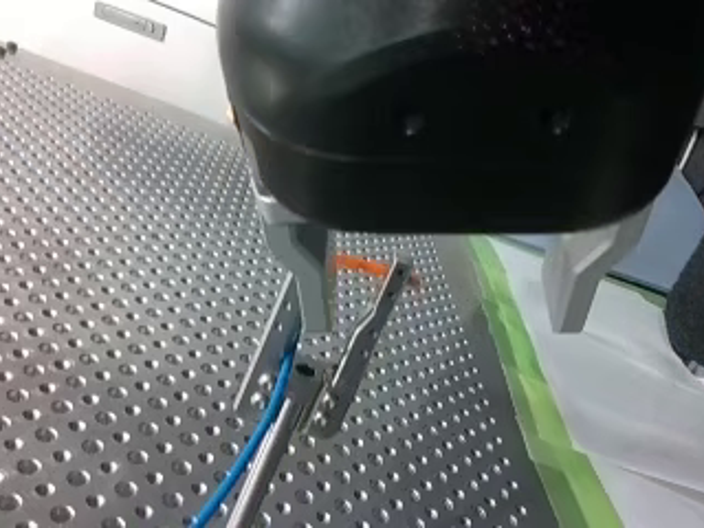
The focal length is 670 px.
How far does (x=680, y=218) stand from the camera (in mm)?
1101

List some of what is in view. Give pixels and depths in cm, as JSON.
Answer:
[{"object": "post", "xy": [254, 489], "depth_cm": 21.3}]

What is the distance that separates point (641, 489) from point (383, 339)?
20.5 centimetres

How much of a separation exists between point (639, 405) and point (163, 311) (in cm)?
41.3

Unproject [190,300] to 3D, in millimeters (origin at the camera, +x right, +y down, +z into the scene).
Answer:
(-105, 24, 442)

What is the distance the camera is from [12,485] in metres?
0.275

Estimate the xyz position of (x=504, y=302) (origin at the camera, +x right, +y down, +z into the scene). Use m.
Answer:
(0.150, 0.038, 0.647)

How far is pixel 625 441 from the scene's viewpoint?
49.9cm

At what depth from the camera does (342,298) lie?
526 millimetres

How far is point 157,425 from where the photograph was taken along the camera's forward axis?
33.2 cm

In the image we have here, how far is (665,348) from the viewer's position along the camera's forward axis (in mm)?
789

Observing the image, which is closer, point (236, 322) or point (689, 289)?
point (236, 322)

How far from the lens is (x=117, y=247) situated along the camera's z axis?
0.468 m

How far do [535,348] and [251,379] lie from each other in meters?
0.437

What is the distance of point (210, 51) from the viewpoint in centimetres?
120.7

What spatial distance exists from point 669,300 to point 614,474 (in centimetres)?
45.1

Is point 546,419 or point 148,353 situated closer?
point 148,353

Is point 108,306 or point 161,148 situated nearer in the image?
point 108,306
